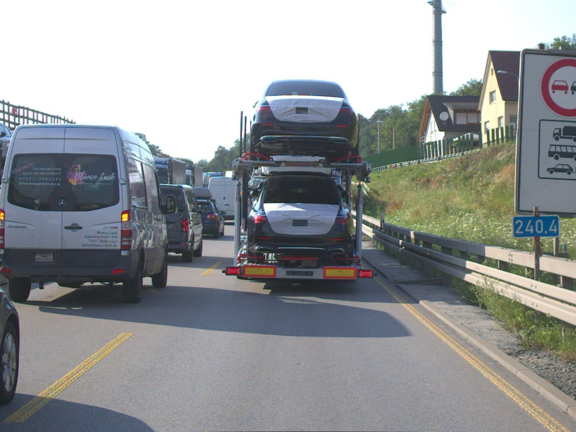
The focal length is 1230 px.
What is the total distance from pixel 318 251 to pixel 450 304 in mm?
2885

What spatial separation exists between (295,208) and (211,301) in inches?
96.0

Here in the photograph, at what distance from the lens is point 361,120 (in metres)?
20.4

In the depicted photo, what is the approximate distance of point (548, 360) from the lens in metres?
12.3

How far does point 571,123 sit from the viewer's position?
49.3 ft

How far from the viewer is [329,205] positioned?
20907 mm

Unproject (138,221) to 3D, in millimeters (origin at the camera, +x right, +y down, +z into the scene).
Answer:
(-2107, 81, 17443)

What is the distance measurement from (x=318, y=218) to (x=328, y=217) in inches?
6.9

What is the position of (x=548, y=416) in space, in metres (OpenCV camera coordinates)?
(1.88, 1.44, 8.90)

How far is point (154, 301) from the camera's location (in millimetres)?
19164

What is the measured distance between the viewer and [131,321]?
51.7 feet

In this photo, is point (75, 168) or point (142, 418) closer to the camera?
point (142, 418)

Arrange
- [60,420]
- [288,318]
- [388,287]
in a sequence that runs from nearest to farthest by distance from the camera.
[60,420], [288,318], [388,287]

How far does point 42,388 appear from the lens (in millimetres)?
10120

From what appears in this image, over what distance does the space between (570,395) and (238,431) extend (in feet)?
10.1

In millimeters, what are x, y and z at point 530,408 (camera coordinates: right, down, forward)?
(1820, 1433, 9247)

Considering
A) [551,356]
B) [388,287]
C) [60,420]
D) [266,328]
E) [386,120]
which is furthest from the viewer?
[388,287]

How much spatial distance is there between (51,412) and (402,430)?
2.57 metres

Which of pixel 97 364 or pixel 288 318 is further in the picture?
pixel 288 318

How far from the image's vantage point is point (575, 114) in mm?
14994

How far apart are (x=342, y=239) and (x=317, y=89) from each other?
2.58 meters

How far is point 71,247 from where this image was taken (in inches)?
677

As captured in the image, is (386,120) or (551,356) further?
(386,120)
